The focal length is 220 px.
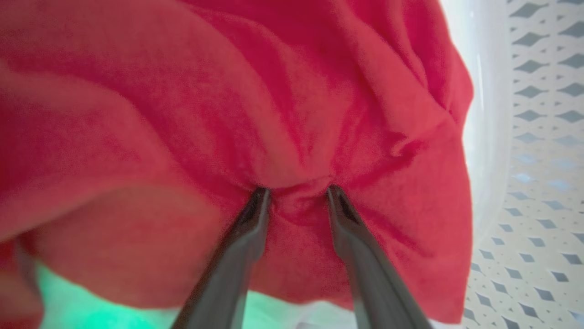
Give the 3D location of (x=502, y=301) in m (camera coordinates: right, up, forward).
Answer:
(0.106, -0.064, 0.106)

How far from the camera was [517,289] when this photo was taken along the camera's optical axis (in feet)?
0.346

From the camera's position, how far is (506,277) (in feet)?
0.363

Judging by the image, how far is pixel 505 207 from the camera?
119mm

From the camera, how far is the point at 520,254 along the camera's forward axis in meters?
0.110

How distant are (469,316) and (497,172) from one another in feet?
0.263

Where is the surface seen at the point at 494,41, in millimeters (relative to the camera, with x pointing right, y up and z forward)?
(94, 62, 98)

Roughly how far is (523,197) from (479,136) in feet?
0.128

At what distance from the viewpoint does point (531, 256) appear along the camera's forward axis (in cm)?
10.6

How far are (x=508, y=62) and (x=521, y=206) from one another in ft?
0.242

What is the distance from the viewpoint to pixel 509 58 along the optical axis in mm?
97

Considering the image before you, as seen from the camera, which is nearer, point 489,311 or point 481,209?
point 489,311

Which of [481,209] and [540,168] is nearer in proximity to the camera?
[540,168]

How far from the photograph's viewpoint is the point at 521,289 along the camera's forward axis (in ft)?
0.342

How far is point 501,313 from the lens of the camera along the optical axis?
0.342 feet

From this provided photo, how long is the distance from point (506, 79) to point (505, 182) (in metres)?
0.055

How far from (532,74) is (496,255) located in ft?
0.302

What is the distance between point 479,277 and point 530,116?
3.39 inches

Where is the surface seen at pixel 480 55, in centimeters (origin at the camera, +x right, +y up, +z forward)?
(9.2, 5.8, 10.5)

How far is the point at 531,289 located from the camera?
10.2 centimetres
